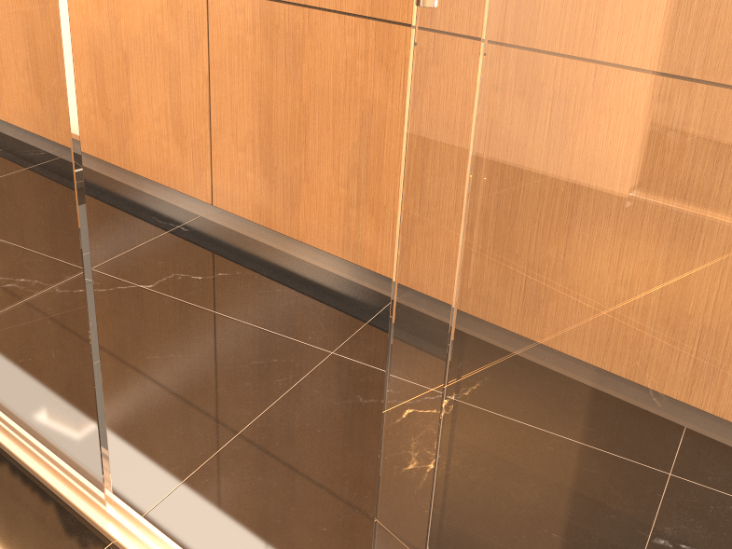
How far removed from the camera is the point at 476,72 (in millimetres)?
902

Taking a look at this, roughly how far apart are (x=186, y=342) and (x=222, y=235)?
810 millimetres

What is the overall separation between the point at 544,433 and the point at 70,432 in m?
1.26

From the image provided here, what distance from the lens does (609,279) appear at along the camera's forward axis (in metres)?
0.85

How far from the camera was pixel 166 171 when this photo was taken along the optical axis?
3380mm

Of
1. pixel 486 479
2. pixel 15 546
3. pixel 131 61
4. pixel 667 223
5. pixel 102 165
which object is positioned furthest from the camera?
pixel 102 165

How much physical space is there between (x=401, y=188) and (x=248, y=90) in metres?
2.02

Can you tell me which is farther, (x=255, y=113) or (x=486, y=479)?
(x=255, y=113)

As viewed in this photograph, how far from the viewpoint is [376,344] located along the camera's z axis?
2.58m

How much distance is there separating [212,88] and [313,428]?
4.76 feet

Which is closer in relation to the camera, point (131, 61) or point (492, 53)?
point (492, 53)

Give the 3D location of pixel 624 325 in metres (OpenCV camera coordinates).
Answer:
(0.27, 0.05, 0.85)

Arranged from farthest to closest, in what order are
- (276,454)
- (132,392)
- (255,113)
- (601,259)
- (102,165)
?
(102,165), (255,113), (132,392), (276,454), (601,259)

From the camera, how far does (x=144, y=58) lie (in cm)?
324

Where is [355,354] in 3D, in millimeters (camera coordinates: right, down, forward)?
(-31, 243, 2519)

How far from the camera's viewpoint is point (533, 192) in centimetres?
87

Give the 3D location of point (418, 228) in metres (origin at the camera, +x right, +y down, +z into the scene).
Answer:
(0.06, -0.06, 1.03)

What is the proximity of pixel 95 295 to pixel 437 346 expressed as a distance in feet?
6.45

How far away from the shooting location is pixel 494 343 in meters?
0.97

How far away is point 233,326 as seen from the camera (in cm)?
263

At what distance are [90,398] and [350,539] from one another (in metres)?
0.64

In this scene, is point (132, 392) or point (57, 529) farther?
point (132, 392)

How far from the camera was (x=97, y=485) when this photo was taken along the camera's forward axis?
6.09 feet
